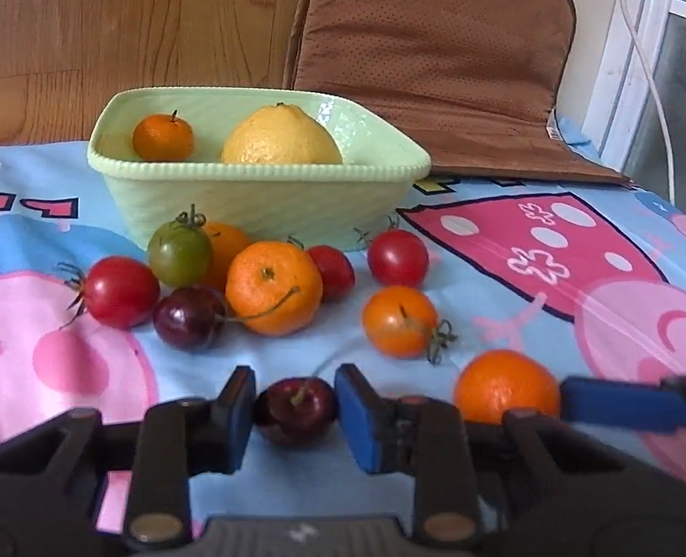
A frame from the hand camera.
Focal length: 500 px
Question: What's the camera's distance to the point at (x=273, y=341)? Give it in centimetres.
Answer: ~19.3 cm

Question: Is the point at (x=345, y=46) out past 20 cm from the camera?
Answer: yes

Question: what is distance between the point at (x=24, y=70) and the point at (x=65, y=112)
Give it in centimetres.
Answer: ~5.7 cm

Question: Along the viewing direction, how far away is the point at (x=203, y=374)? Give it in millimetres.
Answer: ~171 mm

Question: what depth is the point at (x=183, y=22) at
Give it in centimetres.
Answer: ~38.1 cm

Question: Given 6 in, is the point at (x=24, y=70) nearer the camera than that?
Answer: no

